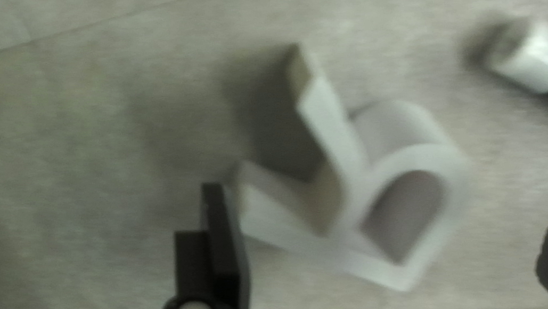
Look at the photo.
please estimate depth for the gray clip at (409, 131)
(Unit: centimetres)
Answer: About 19.5 centimetres.
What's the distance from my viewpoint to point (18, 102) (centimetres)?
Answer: About 19.6 centimetres.
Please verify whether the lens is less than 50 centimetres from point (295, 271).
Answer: Yes.
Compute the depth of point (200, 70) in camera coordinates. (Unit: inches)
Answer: Roughly 7.8 inches from the viewpoint.
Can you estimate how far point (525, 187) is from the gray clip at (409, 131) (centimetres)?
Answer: Roughly 6.1 centimetres in a straight line.
